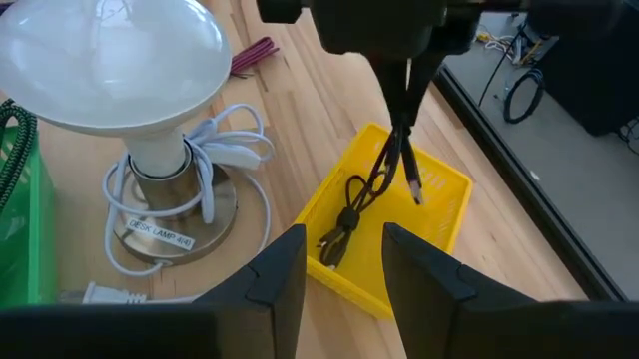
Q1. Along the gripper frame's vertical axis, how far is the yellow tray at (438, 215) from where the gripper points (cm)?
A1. 8.4 down

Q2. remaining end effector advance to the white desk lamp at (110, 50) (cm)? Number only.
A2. 4.0

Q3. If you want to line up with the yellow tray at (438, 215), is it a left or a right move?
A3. right

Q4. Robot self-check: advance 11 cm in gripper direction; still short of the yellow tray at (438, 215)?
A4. Yes.

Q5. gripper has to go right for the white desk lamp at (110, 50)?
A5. No.

